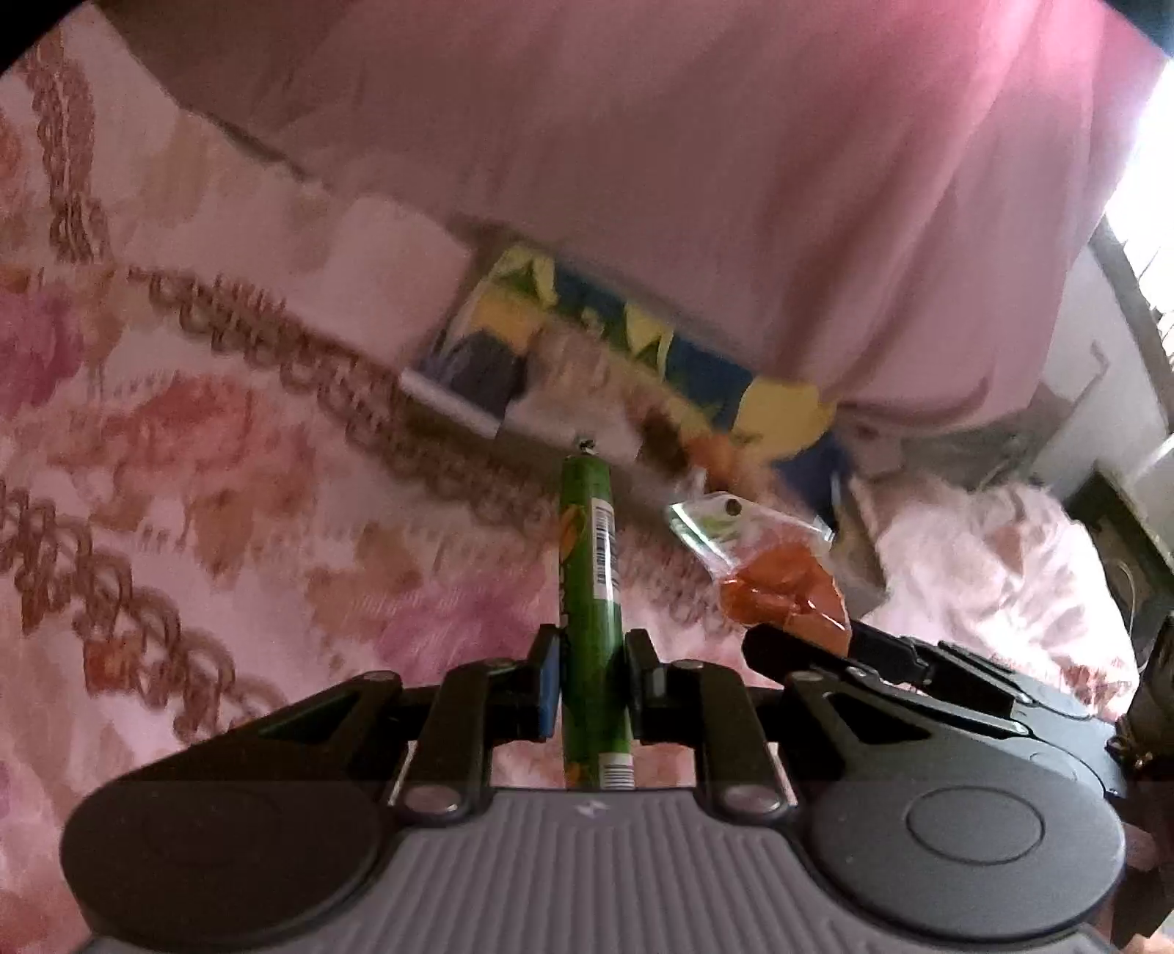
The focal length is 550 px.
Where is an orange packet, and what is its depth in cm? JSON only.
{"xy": [778, 588], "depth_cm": 20.7}
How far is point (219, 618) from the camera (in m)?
0.16
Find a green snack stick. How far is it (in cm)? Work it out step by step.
Position in the image: (588, 588)
Edge pixels: (560, 616), (620, 614)
Apparent span = √((620 - 560)² + (616 - 614)²) = 60 px
Actual span ≈ 1.7 cm
Distance from the camera = focal length × actual span / apparent span = 550 × 1.7 / 60 = 15.6 cm
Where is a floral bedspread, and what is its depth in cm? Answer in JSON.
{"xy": [184, 441], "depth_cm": 19.1}
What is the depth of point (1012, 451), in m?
0.76
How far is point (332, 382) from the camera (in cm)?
25.1
